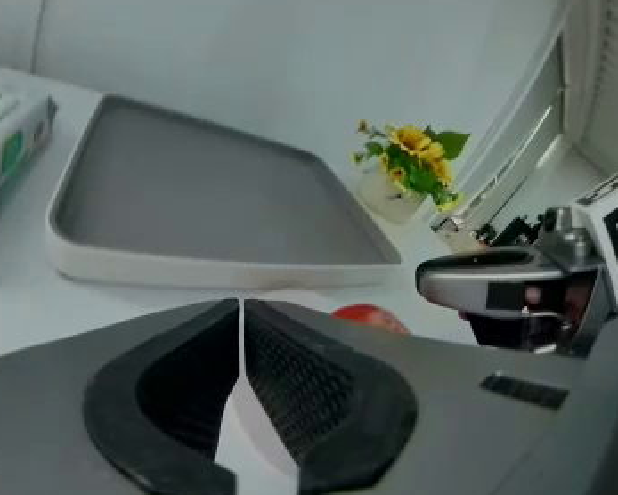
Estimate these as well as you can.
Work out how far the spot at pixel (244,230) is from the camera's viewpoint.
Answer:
About 26.5 cm
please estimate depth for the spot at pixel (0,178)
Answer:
About 10.4 cm
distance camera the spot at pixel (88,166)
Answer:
About 17.9 cm
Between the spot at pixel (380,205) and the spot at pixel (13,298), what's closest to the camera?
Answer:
The spot at pixel (13,298)
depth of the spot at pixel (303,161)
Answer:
About 46.9 cm
